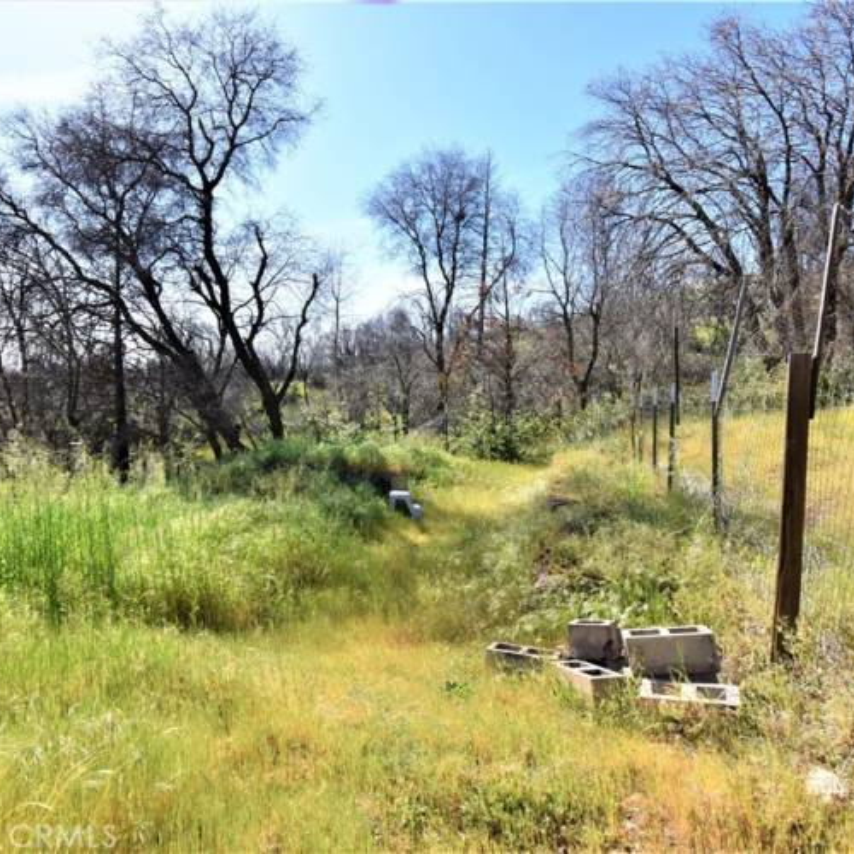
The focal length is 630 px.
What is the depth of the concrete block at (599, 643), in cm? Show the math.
Edge pixels: (566, 643), (623, 643)
Physical span ≈ 33.7 cm
Span in the image = 623 - 566 = 57 px
Depth = focal length * physical span / span in the image = 630 * 33.7 / 57 = 372.5 cm
